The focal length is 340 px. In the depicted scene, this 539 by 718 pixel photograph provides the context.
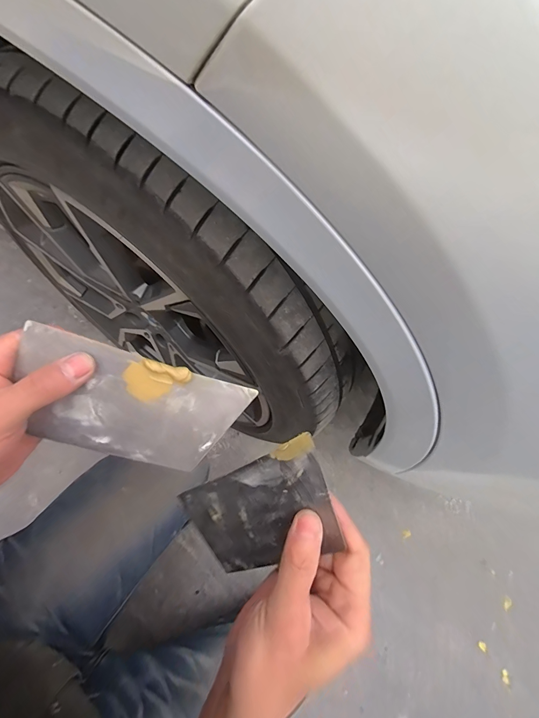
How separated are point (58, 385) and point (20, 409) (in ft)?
0.073

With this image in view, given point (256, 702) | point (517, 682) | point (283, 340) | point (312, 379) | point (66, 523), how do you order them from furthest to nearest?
point (517, 682)
point (66, 523)
point (312, 379)
point (283, 340)
point (256, 702)

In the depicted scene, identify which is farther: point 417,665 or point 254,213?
point 417,665

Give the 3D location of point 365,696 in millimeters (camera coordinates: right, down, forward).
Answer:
(176, 618, 620)

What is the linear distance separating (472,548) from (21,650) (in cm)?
79.3

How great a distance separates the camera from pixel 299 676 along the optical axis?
0.591 feet

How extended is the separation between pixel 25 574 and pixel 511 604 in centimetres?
85.1

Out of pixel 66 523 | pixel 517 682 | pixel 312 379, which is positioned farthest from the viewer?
pixel 517 682

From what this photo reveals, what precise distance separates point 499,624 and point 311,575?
2.480 ft

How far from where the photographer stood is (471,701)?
61.8cm

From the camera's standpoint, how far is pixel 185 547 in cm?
70.9

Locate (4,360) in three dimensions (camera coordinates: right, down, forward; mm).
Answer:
(-154, 1, 196)

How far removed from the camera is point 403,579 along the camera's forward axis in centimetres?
70.4

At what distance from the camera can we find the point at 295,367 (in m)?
0.349

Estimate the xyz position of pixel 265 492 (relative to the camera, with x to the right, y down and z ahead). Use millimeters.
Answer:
(-3, 87, 222)

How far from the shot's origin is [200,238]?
276 mm

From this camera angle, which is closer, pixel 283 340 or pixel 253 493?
pixel 253 493

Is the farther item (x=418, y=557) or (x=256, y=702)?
(x=418, y=557)

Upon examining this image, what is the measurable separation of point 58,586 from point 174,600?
368 millimetres

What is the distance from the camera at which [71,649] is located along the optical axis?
1.351ft

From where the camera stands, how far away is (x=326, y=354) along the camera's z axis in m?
0.366

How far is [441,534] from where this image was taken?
2.424 feet
